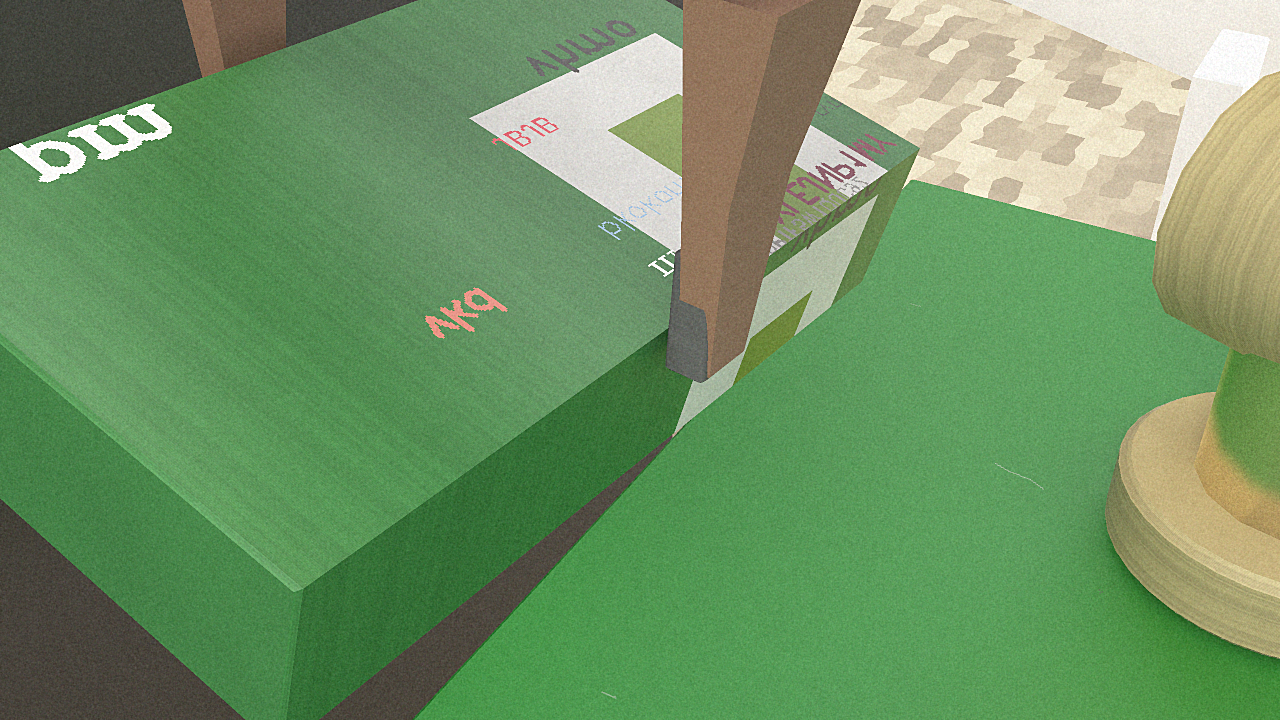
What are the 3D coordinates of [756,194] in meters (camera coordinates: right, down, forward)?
(0.018, -0.025, 0.216)

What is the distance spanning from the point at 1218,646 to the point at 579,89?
1.245 ft

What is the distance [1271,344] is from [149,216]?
407 millimetres

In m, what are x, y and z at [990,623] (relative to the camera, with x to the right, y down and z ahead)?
(0.133, 0.100, 0.544)

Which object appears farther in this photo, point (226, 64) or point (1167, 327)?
point (1167, 327)

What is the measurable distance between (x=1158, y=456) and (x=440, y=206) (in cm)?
41.8

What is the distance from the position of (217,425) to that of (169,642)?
35 mm

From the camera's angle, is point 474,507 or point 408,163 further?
point 408,163

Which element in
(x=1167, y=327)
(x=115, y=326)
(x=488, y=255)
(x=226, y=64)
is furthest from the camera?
(x=1167, y=327)

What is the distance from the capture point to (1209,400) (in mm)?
611

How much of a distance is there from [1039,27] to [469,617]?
324.4 cm

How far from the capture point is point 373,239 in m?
0.23

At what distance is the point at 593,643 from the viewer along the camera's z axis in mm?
529

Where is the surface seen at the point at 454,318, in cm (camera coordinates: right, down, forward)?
(-2.9, -0.6, 22.2)

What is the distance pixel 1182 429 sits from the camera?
0.59m

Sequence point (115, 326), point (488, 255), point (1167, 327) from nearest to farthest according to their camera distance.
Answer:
point (115, 326) → point (488, 255) → point (1167, 327)

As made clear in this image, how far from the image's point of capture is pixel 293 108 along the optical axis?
0.831ft

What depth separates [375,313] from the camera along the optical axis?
0.22 m

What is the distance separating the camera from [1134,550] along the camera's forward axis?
560mm

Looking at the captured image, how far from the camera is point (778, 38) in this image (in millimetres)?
191

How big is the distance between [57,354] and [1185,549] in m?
0.45

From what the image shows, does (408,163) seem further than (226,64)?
No

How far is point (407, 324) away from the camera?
0.22 meters
